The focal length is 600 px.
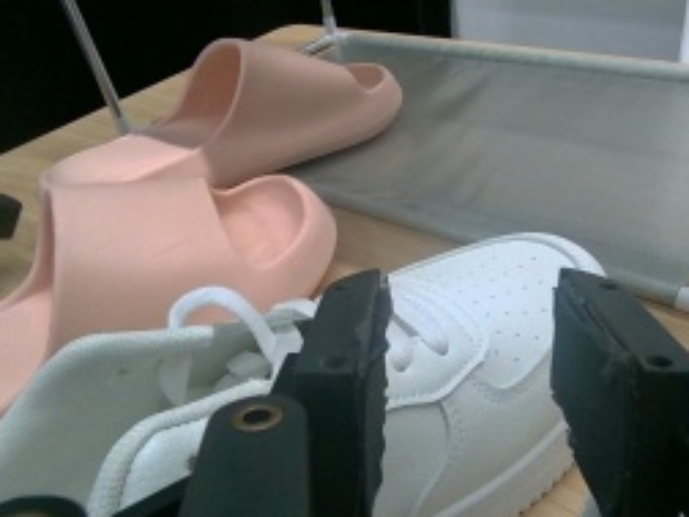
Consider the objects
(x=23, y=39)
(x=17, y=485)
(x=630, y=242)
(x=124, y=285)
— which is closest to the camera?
(x=17, y=485)

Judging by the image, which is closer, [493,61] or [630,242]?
[630,242]

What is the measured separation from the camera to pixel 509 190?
360mm

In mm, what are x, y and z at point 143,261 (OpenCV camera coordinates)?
(-86, 2, 270)

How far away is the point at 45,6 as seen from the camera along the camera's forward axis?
4.094 ft

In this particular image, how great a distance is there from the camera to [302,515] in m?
0.056

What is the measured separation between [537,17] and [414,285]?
1812 millimetres

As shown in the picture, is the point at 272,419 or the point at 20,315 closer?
the point at 272,419

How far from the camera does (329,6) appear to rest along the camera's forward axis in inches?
25.79

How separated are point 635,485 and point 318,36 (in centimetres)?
66.1

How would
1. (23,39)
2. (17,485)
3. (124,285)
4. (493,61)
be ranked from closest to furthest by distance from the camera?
(17,485) < (124,285) < (493,61) < (23,39)

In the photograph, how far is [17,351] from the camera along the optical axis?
0.291 metres

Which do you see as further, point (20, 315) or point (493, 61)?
point (493, 61)

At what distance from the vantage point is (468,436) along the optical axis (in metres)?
0.169

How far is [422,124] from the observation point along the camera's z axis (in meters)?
0.453

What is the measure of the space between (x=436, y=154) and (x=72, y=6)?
11.48 inches

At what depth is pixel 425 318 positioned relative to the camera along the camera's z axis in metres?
0.183

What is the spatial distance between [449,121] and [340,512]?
40.5 cm

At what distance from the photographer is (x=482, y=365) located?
0.573 feet

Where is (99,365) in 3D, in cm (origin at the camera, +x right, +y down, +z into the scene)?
(-6.2, 2.8, 16.0)

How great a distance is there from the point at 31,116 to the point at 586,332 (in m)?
1.407

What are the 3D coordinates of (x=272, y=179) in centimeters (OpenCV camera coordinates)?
(-4.0, -4.5, 34.8)

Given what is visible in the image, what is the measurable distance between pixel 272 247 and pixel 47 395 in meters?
0.165
